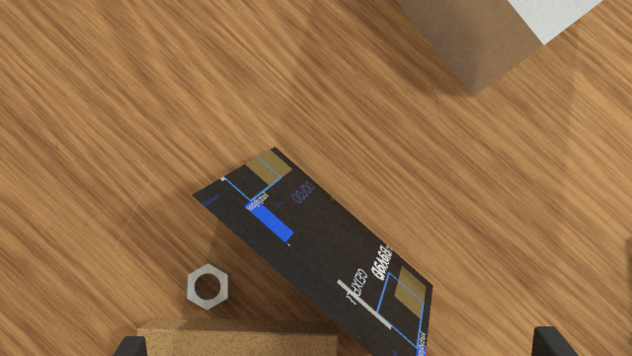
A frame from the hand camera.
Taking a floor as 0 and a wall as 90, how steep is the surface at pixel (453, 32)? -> 90°.
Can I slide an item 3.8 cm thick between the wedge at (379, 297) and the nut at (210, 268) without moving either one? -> No.
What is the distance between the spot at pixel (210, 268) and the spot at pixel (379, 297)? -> 8.4 cm.
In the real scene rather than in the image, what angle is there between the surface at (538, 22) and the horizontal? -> 0°.
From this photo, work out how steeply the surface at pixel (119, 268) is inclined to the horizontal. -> 0°.
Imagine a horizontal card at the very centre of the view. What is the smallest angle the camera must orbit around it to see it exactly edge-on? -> 84°.
